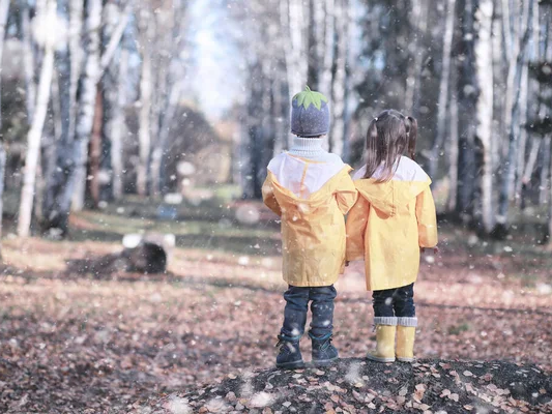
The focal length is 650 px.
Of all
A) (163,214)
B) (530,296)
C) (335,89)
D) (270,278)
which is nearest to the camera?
(530,296)

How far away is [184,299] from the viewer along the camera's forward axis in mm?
9563

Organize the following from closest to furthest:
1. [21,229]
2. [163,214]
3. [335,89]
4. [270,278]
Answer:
[270,278], [21,229], [335,89], [163,214]

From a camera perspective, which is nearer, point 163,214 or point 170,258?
point 170,258

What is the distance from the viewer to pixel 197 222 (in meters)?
21.3

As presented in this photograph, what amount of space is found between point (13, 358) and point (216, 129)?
49.7 m

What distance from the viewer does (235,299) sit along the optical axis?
380 inches

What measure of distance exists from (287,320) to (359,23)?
23528mm

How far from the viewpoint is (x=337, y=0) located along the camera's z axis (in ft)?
58.2

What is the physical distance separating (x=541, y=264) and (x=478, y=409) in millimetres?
7995

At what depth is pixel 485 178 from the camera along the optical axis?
14.6 metres

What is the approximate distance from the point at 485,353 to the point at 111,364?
3998mm

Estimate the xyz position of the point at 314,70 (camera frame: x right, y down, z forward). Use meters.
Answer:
(1.43, -5.08, 24.09)

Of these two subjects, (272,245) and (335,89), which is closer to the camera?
(272,245)

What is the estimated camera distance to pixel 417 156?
2933 centimetres

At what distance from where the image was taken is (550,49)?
701 inches

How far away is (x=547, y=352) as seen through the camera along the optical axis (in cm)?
687

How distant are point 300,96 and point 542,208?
75.0 ft

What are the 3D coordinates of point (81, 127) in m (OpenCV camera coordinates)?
(-4.02, -1.64, 13.31)

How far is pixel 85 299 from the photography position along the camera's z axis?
29.9 ft

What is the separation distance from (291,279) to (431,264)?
8.39m

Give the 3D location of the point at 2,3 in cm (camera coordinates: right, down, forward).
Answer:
(-425, -316, 1000)

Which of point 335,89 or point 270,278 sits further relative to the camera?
point 335,89
